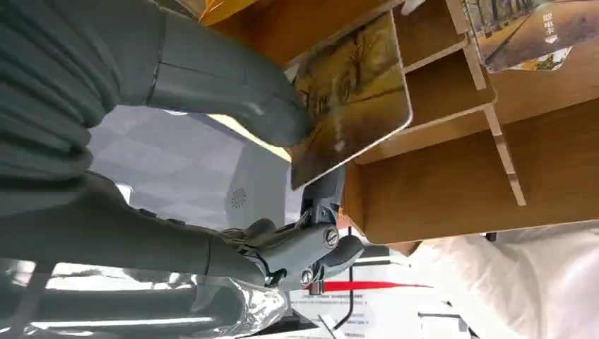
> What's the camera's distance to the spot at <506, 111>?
approximately 17.8 cm
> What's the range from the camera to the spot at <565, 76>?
approximately 15.6 cm
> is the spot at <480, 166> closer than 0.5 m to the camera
yes
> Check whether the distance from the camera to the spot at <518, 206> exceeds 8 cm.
yes
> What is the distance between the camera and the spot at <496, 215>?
approximately 17.1 cm
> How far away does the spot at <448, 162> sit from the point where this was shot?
approximately 19.9 cm
